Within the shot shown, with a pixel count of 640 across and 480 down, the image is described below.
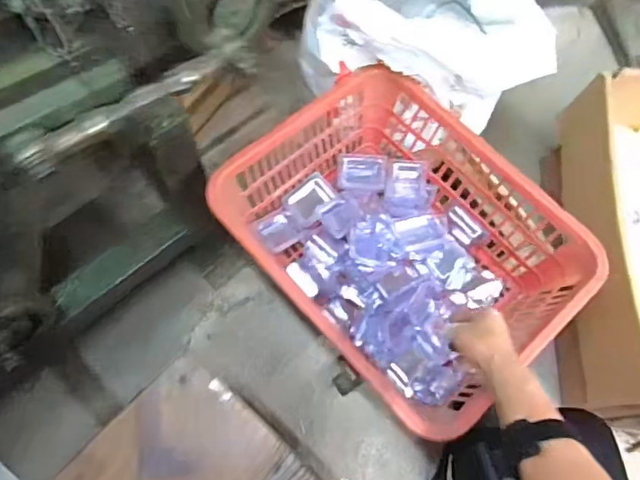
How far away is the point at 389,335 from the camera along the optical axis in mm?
764

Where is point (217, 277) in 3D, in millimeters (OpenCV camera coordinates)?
(-210, 77, 1019)

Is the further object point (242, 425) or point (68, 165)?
point (68, 165)

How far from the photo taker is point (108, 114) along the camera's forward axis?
51.0cm

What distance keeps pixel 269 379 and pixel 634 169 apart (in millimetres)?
870

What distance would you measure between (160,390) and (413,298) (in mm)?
411

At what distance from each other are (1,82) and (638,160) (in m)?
1.14

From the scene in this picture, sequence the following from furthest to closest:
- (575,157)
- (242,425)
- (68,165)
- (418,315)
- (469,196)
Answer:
(68,165), (575,157), (469,196), (418,315), (242,425)

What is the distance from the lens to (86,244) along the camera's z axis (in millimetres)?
1162

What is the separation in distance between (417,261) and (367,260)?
0.09 m

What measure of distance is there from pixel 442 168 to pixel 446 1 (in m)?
0.32

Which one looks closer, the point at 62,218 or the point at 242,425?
the point at 242,425

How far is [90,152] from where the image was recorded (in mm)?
1141

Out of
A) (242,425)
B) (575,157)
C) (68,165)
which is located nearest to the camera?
(242,425)

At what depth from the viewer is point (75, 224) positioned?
1147 mm

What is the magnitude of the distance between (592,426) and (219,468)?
39.4 centimetres

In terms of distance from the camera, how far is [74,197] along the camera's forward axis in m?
1.14

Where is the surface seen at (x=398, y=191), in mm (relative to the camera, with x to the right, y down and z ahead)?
(132, -81, 838)

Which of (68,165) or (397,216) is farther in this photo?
(68,165)

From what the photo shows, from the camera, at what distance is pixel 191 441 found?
19.22 inches

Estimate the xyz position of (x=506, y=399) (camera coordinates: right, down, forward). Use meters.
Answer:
(0.175, 0.149, 0.464)

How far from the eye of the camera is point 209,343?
39.21 inches

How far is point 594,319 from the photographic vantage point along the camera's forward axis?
82.5cm
